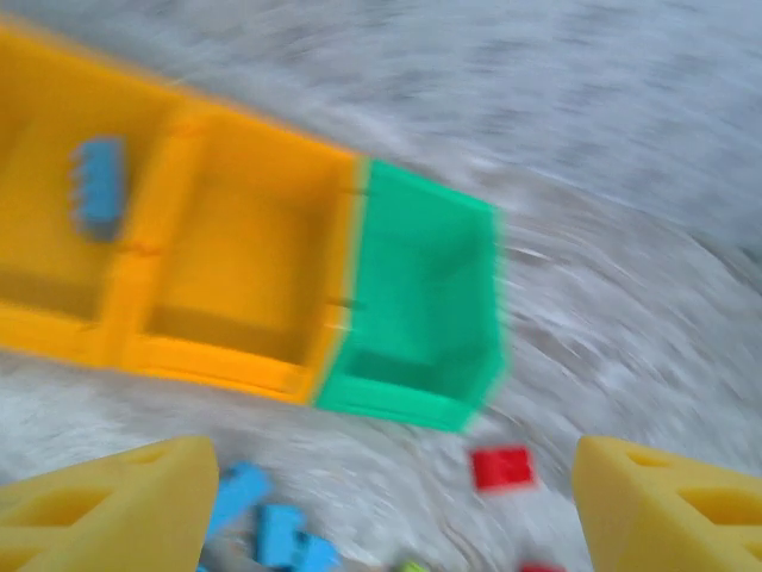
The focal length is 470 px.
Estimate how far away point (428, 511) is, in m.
0.35
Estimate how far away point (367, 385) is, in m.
0.32
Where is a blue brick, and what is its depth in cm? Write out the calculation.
Pixel: (98, 184)
Edges: (101, 137), (101, 240)
Size in pixels = 240 − 137 = 103 px
Physical size ≈ 7.1 cm
Distance = focal length × physical size ÷ size in pixels = 470 × 7.1 ÷ 103 = 32.4 cm
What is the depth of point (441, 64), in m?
0.45
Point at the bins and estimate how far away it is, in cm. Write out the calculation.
Pixel: (239, 358)
Edges: (214, 385), (266, 122)
Size in pixels = √((266 − 214)² + (385 − 122)²) = 268 px
Physical size ≈ 18.1 cm
Distance = focal length × physical size ÷ size in pixels = 470 × 18.1 ÷ 268 = 31.7 cm
